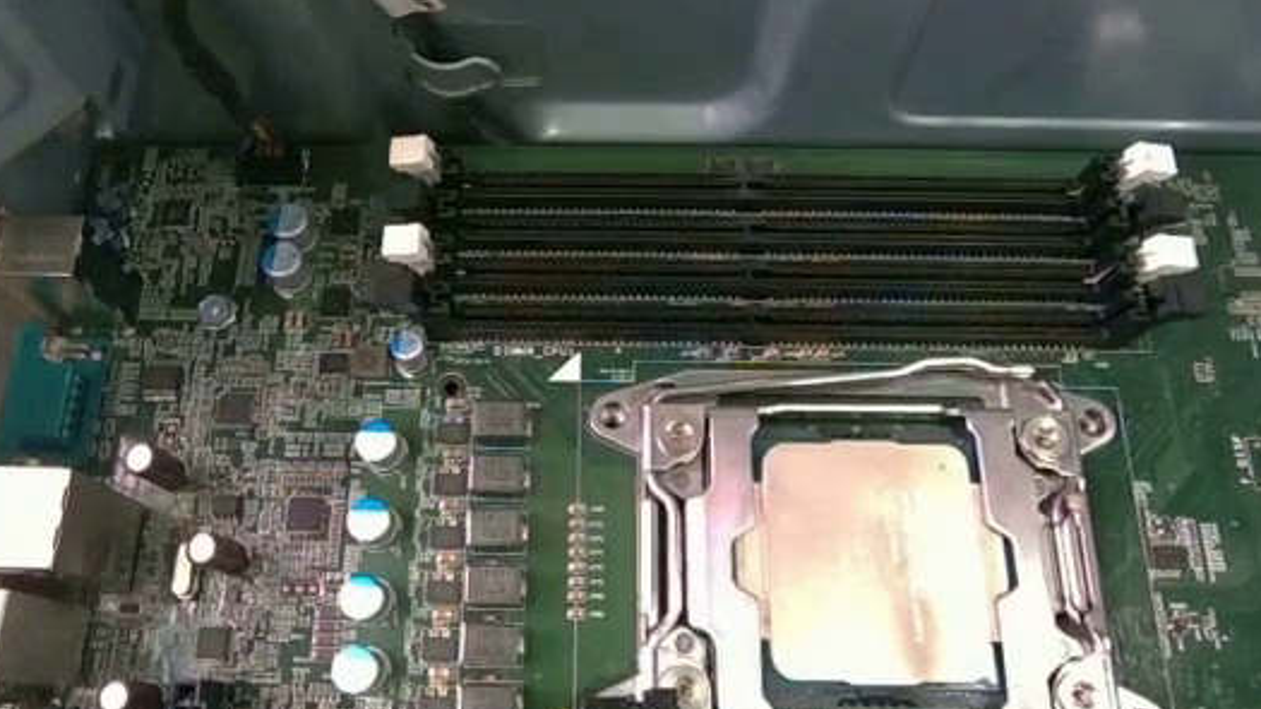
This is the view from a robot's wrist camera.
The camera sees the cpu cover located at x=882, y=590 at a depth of 0.168 m.
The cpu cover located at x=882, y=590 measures 0.049 m across.
